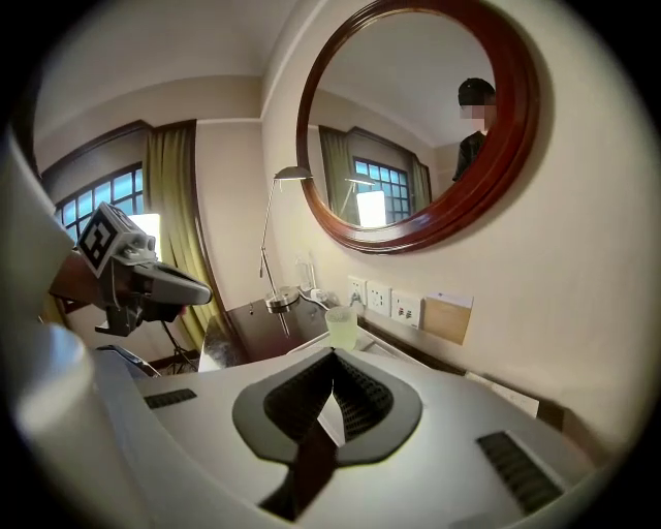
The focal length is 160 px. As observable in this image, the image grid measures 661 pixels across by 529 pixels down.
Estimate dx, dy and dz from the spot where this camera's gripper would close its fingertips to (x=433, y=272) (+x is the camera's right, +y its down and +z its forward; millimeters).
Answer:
(218, -42, 188)

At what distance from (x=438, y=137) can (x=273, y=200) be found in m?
1.234

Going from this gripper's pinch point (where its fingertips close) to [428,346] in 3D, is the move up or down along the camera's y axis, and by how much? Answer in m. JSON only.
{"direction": "down", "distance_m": 0.148}

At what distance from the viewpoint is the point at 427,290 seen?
31.6 cm

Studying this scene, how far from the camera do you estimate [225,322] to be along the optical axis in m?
0.599

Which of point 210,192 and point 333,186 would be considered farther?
point 210,192

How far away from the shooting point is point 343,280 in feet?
1.955

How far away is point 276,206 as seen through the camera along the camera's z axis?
3.701 feet

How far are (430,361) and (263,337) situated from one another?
1.677 feet

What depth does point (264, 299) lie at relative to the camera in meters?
0.738

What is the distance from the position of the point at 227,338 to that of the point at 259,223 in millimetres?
1024

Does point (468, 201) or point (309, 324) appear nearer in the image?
point (468, 201)

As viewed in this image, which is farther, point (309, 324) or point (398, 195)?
point (309, 324)

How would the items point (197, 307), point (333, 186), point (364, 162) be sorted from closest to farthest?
point (364, 162), point (333, 186), point (197, 307)

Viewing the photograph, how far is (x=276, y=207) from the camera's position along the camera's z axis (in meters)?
1.135

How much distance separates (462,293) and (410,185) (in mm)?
240

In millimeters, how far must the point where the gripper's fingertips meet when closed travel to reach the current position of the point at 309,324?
463

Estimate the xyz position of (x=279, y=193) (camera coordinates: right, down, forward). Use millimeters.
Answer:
(-382, -522, 1009)

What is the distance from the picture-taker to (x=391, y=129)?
0.865 feet

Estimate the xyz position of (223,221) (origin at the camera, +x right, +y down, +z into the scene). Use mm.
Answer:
(-894, -372, 1087)

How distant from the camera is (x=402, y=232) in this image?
1.030 feet

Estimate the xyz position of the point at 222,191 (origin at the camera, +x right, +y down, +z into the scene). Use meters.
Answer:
(-0.909, -0.621, 1.044)

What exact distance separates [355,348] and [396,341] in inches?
4.88

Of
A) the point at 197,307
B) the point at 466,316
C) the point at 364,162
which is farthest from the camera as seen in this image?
the point at 197,307

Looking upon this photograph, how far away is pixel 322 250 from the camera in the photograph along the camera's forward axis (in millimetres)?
677

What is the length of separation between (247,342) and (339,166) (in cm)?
65.8

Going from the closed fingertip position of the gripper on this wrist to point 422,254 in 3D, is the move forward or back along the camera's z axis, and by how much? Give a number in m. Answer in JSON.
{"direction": "forward", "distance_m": 0.201}
